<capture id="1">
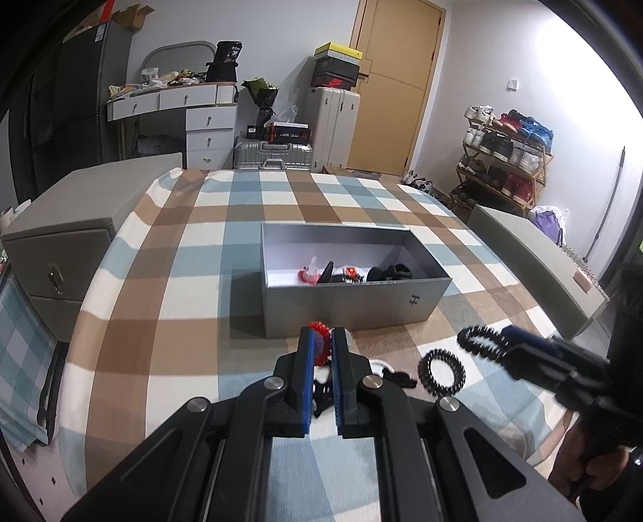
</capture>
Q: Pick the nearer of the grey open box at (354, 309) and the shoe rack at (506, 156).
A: Closer: the grey open box
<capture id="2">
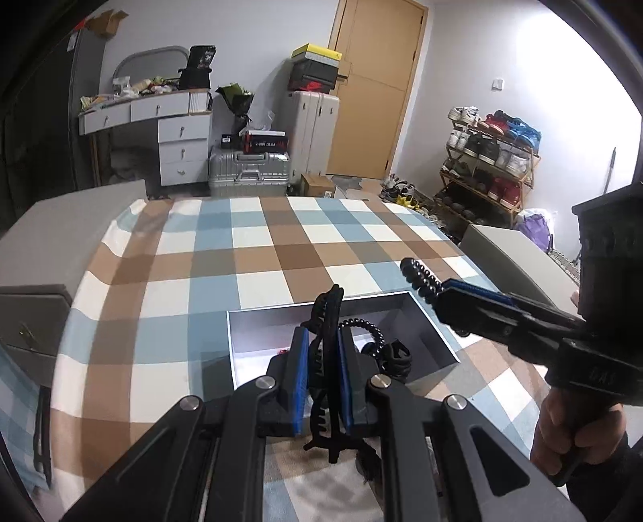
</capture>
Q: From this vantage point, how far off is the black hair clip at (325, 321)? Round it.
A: Around 12 cm.
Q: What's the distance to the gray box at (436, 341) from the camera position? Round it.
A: 21 cm, roughly.
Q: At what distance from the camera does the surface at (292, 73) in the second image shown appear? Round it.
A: Its depth is about 138 cm.
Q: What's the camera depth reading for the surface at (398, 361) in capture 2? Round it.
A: Roughly 20 cm from the viewpoint.
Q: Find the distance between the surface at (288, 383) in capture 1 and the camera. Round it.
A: 8 cm.
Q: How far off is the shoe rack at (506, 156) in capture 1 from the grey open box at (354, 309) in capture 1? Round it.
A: approx 161 cm
